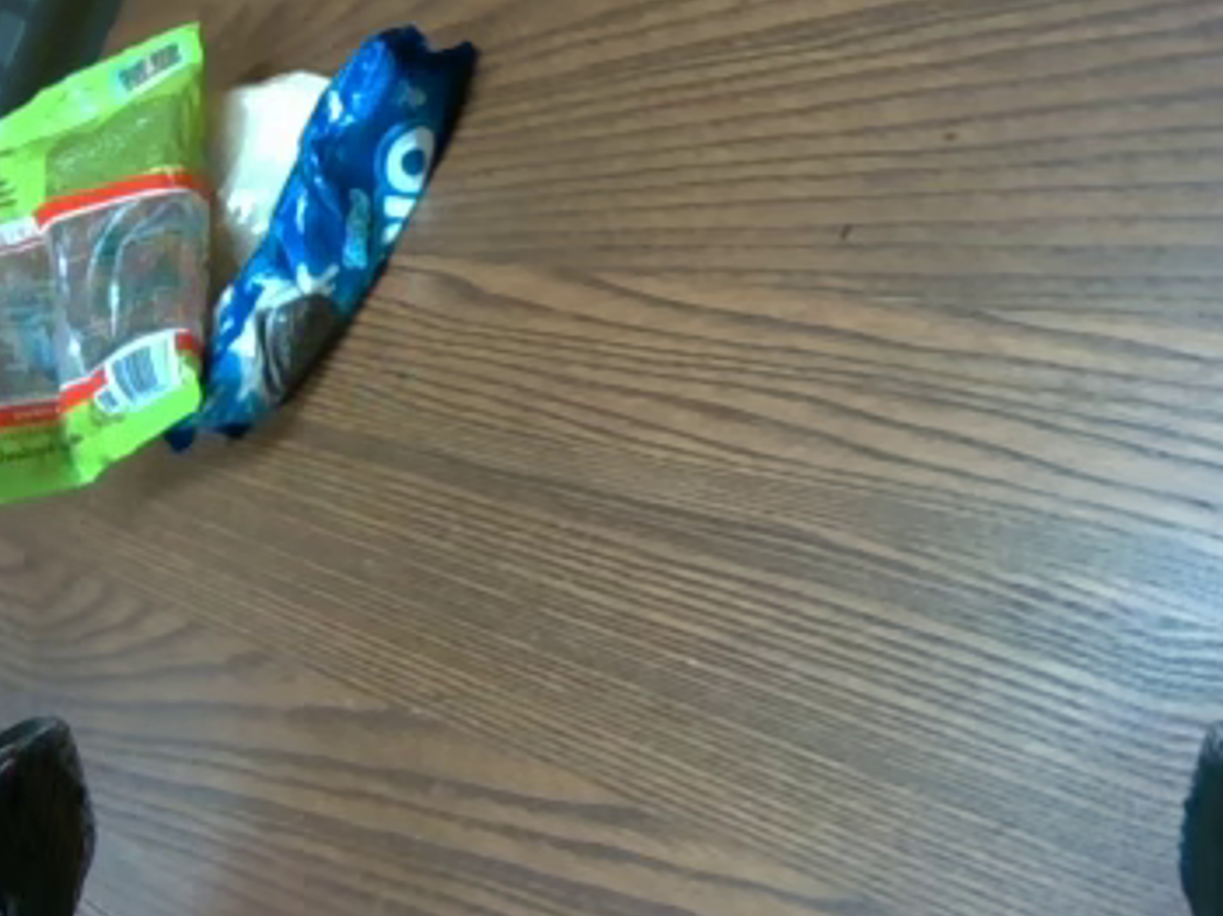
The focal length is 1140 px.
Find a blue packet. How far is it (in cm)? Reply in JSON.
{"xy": [379, 124], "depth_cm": 43.1}
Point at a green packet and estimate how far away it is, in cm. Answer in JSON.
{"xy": [75, 211], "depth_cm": 46.2}
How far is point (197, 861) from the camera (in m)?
0.440
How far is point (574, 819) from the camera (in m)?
0.354
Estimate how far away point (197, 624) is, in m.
0.472
